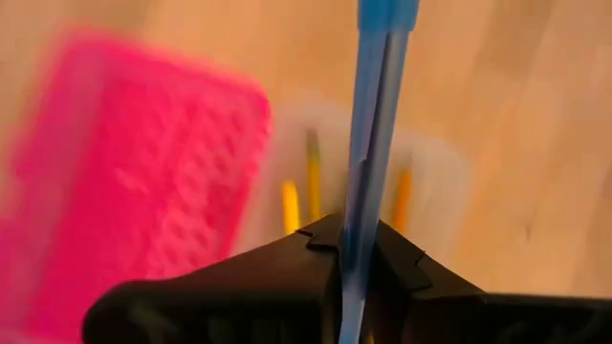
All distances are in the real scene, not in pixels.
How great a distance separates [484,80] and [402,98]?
0.073 metres

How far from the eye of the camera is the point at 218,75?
0.226m

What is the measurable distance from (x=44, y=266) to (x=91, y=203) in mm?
52

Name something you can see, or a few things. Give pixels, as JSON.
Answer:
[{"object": "slim blue pen", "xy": [376, 114]}]

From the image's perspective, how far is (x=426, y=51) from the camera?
245 millimetres

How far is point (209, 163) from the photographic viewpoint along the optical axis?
0.733 feet

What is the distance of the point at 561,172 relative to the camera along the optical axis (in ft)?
0.851

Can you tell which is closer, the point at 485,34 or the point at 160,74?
the point at 160,74

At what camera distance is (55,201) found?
0.693ft

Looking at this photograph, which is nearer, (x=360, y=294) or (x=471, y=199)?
(x=360, y=294)

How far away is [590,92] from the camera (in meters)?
0.262

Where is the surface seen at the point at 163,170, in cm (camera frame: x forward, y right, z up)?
(22.0, -10.4, 0.3)

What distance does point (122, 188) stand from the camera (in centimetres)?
21.6

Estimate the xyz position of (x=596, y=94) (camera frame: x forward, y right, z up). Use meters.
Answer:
(0.263, 0.247, 0.070)

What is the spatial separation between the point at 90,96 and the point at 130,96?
0.088ft

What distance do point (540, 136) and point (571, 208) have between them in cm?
6.8

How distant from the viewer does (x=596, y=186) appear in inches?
10.36
